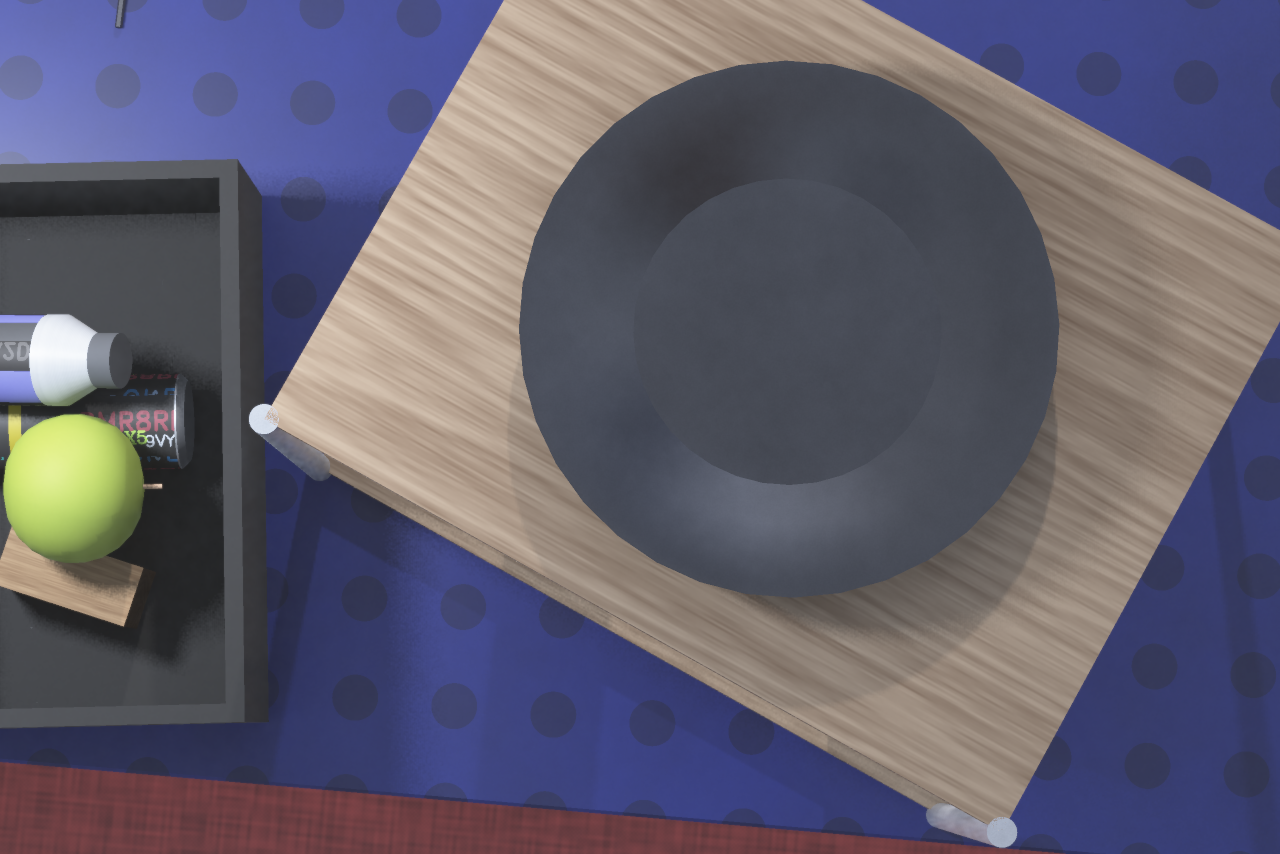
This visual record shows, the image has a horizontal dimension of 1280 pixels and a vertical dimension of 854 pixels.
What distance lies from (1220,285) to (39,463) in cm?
62.6

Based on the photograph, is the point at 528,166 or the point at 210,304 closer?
the point at 528,166

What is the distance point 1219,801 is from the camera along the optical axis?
5.993 feet

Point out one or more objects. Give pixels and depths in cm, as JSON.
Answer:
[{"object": "bottle", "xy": [58, 360], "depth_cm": 173.4}]

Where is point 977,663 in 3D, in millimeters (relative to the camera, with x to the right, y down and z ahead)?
(160, 112, 1536)

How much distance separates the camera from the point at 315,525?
1.837 metres

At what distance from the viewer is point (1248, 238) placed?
5.104 ft

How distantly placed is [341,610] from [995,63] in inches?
19.21

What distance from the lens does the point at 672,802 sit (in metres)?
1.824

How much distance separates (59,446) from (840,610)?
0.450 metres

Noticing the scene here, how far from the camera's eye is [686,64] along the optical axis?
61.47 inches

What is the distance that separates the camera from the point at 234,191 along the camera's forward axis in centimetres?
173.3

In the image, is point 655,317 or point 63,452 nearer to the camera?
point 655,317

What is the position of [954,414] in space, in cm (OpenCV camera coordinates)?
(14.9, -0.6, 153.8)

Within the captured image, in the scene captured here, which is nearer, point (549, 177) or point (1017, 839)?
point (549, 177)

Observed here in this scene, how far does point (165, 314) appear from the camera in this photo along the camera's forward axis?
184.4cm

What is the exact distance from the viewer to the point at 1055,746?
1.829 metres

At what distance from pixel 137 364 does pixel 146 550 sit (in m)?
0.106
